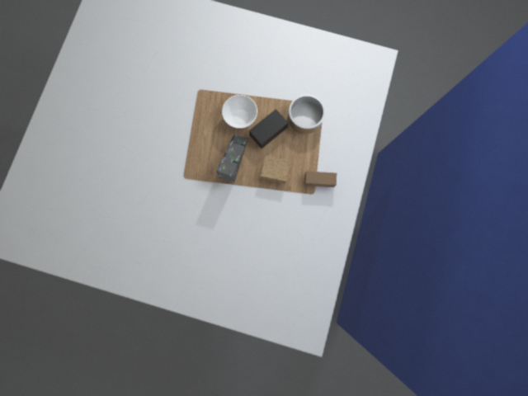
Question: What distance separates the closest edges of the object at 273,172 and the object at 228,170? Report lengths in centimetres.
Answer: around 5.8 cm

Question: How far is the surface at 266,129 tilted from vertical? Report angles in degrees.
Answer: around 90°

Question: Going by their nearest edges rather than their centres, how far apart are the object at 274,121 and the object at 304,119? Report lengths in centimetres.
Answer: around 0.9 cm

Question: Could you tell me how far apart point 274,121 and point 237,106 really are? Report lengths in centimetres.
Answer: around 11.4 cm

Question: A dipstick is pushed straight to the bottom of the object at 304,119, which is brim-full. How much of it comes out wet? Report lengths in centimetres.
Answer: around 3.9 cm

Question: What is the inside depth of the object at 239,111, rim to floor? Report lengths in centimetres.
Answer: around 3.9 cm

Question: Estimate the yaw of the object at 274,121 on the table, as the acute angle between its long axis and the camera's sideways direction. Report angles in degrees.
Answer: around 41°

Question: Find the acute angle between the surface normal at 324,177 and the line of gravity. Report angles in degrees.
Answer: around 0°

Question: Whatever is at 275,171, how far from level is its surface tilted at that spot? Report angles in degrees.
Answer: around 26°

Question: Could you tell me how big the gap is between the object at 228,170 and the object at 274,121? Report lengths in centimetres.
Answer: around 0.7 cm

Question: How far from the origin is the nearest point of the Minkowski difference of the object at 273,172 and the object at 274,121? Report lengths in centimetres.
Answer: around 1.9 cm

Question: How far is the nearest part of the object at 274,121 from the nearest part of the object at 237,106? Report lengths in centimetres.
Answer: around 0.9 cm

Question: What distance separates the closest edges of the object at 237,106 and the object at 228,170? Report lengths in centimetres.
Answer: around 2.5 cm

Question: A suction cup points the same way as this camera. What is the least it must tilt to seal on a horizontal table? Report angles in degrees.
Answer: around 9°

